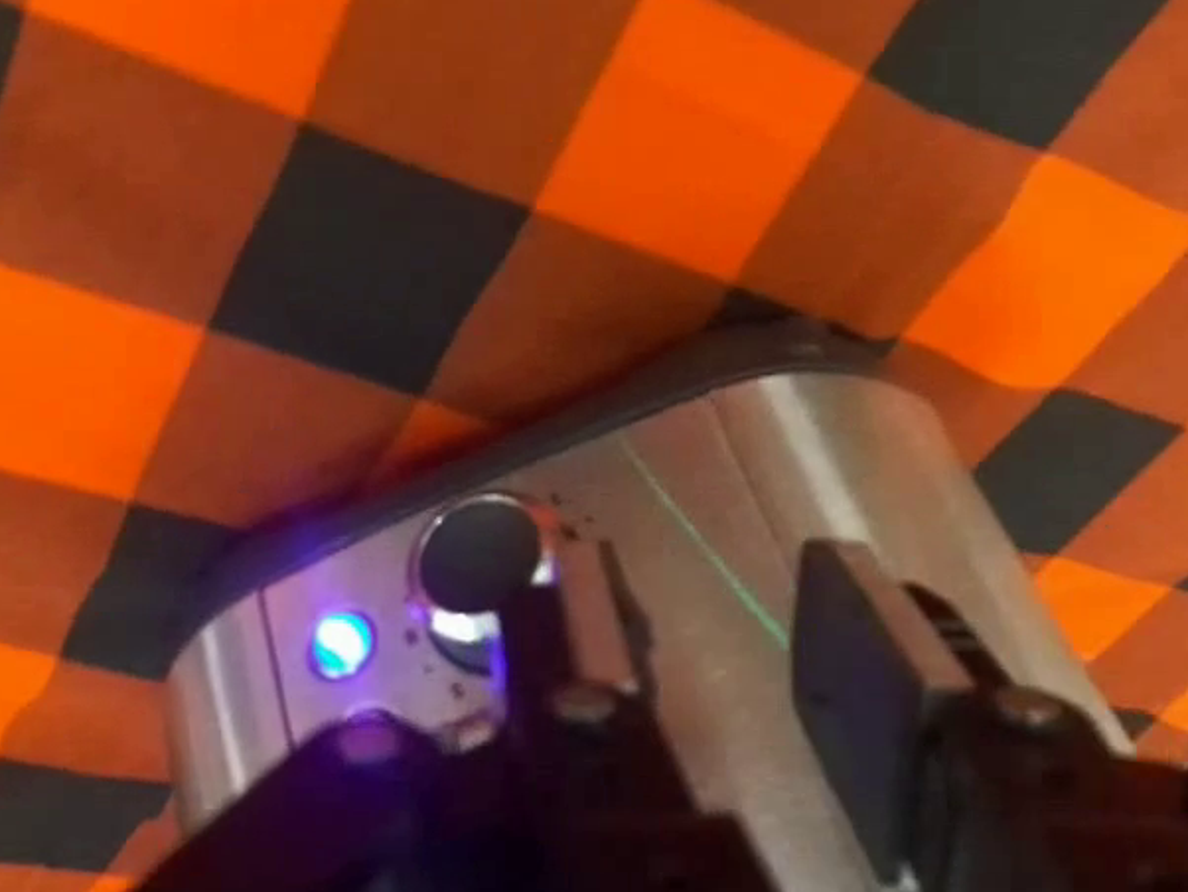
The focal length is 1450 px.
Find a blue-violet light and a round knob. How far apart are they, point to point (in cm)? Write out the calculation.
Blue-violet light: pixel (340, 644), depth: about 23.2 cm
Round knob: pixel (480, 553), depth: about 21.5 cm
Offset across the image: about 2.7 cm
Depth offset = 23.2 - 21.5 = 1.7 cm
Total distance = sqrt(offset across the image^2 + depth offset^2) = sqrt(2.7^2 + 1.7^2) = 3.2 cm
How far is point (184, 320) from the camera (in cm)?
23.1
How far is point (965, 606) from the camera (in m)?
0.21
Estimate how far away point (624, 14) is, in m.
0.20
